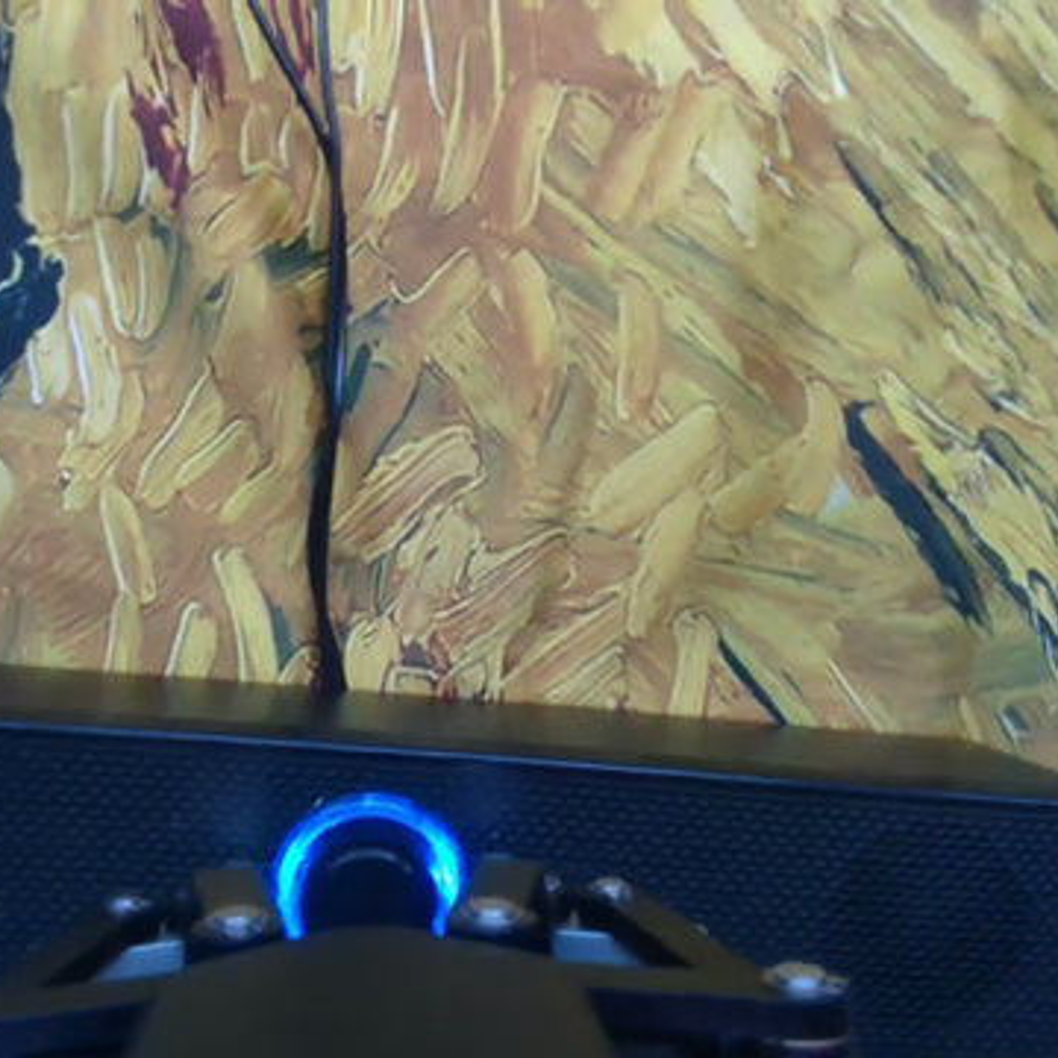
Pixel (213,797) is 55 mm above the table.
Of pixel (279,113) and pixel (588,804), pixel (279,113) is lower.
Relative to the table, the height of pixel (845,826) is 55 mm.
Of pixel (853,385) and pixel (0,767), pixel (853,385) is lower.
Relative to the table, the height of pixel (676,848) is 54 mm.
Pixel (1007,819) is 55 mm above the table.
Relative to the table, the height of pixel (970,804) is 55 mm.
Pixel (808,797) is 55 mm above the table.
